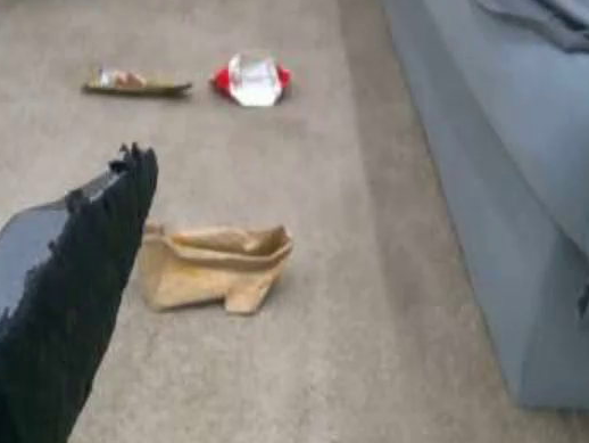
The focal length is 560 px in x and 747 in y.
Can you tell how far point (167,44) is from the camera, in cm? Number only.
129.3

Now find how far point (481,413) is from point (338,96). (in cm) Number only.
65.7

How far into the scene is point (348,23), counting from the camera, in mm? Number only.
1458

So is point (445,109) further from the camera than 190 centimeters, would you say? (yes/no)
No.

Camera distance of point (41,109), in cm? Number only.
103.9

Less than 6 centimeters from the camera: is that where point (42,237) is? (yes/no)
No.

